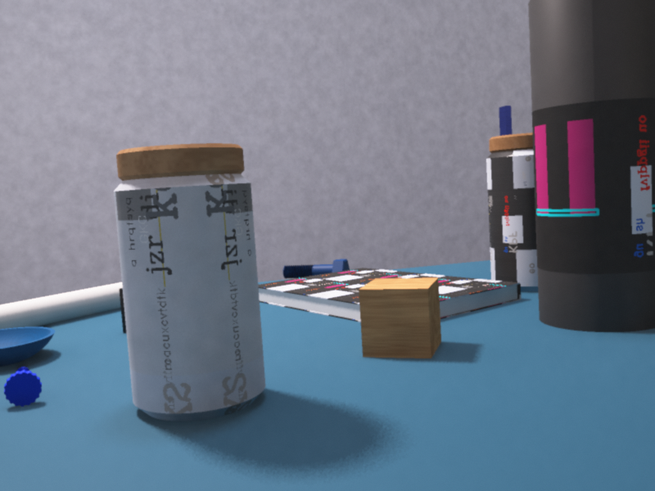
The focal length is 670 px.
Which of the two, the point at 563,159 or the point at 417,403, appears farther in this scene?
the point at 563,159

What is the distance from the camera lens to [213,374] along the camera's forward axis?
1.059ft

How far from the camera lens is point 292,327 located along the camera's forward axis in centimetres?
53.1

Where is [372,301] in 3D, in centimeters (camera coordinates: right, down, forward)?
(2.9, 3.5, 42.2)

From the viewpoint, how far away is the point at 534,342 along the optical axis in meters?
0.438

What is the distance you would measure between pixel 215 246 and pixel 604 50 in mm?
290

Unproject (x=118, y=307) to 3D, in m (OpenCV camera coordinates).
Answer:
(-0.209, 0.062, 0.668)

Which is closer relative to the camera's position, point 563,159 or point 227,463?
point 227,463

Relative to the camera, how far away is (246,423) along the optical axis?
0.320m

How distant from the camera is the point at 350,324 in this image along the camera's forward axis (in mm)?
530

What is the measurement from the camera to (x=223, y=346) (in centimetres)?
32.5

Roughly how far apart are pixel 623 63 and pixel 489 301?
219 millimetres

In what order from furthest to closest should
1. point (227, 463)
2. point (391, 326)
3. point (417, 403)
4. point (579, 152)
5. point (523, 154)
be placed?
point (523, 154) → point (579, 152) → point (391, 326) → point (417, 403) → point (227, 463)

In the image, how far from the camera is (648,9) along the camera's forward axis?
0.435 m

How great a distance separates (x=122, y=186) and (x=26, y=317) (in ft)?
1.041

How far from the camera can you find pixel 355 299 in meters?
0.556

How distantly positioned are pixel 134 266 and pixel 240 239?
52 millimetres
